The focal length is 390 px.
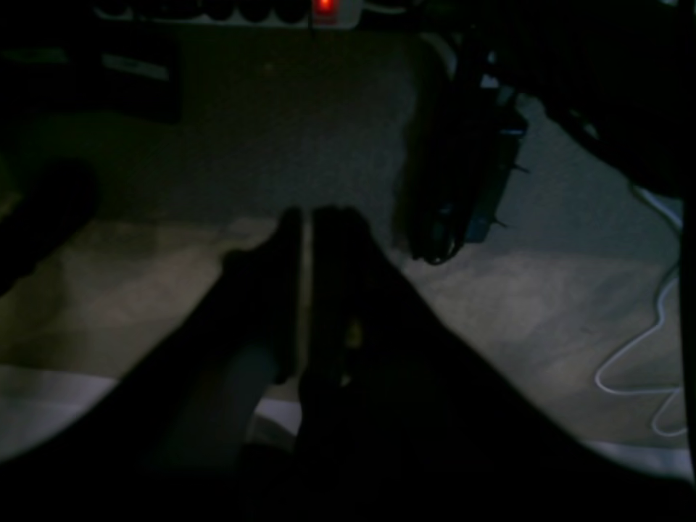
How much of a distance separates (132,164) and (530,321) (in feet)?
2.644

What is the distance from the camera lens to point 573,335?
855 millimetres

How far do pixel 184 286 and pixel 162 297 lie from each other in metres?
0.070

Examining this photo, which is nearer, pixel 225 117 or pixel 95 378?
pixel 225 117

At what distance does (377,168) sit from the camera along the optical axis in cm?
62.5

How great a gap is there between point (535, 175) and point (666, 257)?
11.98 inches

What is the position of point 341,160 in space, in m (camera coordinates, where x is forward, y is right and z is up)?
(0.617, -0.011, 0.156)

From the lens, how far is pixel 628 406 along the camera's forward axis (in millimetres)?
1011

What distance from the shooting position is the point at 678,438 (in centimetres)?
109.7

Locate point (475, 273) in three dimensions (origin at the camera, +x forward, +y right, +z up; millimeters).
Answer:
(756, 236, -24)

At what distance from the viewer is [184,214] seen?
2.256 feet

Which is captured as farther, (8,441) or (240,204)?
(8,441)

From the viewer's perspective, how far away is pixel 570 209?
665 millimetres

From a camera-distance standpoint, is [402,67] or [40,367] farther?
[40,367]

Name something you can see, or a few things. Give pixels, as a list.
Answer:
- red light [325,6]
- thin white cable [626,391]

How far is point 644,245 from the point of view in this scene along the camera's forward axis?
2.316ft

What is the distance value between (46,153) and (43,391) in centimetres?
75.4

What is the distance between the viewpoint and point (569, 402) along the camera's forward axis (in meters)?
1.008
